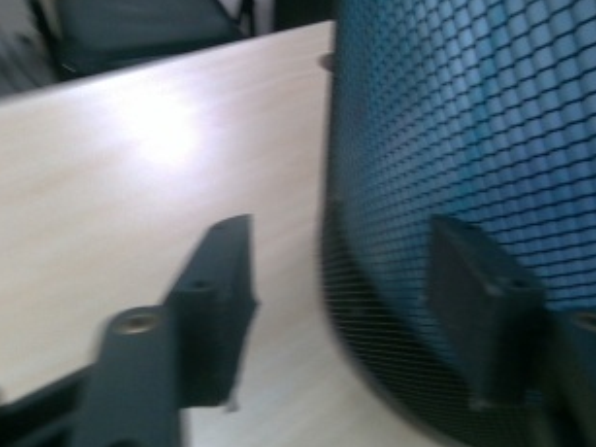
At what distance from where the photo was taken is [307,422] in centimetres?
18.9

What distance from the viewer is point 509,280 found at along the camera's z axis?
2.88 inches

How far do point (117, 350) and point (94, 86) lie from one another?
344mm

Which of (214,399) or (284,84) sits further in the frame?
(284,84)

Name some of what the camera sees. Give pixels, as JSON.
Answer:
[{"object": "mesh bin", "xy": [530, 183]}]

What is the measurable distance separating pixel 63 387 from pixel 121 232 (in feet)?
0.655

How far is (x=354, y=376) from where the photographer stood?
205 millimetres

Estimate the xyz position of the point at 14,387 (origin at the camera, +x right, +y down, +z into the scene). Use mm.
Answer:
(-126, 73, 188)

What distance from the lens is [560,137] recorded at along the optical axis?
3.41 inches

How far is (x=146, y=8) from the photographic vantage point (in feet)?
3.191

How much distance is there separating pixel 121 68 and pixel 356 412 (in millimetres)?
872

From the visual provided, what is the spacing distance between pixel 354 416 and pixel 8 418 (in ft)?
0.528

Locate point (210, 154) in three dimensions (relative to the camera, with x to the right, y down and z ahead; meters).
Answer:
(-0.063, -0.050, 0.303)

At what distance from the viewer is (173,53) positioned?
0.899m

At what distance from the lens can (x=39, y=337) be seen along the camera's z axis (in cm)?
20.4

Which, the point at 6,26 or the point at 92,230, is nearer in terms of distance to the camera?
the point at 92,230

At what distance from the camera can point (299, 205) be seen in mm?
278

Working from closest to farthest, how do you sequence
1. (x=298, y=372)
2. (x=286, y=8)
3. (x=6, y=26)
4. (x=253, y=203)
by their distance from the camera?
(x=298, y=372), (x=253, y=203), (x=6, y=26), (x=286, y=8)
